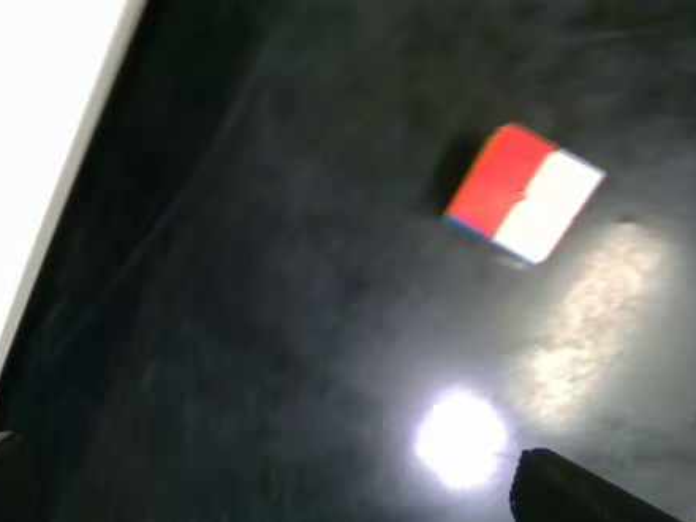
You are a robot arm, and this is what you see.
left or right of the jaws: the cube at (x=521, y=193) right
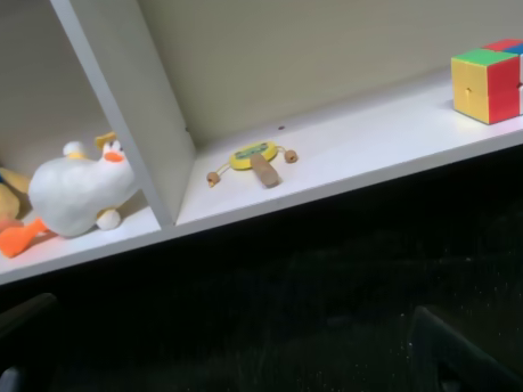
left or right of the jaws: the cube right
